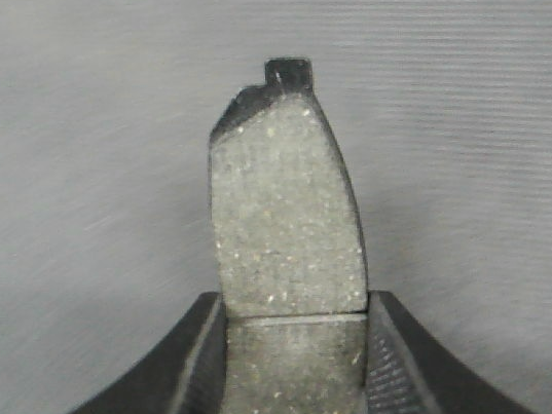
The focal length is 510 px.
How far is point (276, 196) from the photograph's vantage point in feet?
0.356

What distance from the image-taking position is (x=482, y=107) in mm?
171

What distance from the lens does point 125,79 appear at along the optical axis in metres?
0.211

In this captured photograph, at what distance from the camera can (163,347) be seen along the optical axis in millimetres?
90

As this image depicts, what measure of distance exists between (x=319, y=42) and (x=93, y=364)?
0.516 ft

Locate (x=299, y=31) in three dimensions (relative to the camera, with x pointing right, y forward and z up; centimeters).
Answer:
(0.9, 19.1, 6.6)

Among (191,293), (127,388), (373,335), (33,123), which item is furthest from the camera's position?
(33,123)

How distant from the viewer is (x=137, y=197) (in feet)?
0.684

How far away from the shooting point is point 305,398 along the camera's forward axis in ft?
0.388

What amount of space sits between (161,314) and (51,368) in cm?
5.6

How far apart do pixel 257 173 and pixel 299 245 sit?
18 mm

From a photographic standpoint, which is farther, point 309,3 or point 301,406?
point 309,3

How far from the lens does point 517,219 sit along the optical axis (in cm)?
16.8

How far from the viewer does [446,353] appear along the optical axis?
88 mm

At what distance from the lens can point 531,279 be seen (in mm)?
166

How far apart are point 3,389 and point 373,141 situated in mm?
189

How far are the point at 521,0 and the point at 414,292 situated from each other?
106mm

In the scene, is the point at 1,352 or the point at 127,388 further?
the point at 1,352

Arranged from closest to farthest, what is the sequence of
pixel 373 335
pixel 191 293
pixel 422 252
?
pixel 373 335 → pixel 422 252 → pixel 191 293

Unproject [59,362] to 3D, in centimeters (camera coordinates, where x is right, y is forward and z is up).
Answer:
(-9.0, 21.8, -6.5)

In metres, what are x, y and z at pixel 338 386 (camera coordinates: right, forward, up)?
(0.014, 0.117, -0.042)

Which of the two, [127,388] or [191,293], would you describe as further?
[191,293]

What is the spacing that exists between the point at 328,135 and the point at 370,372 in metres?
0.052
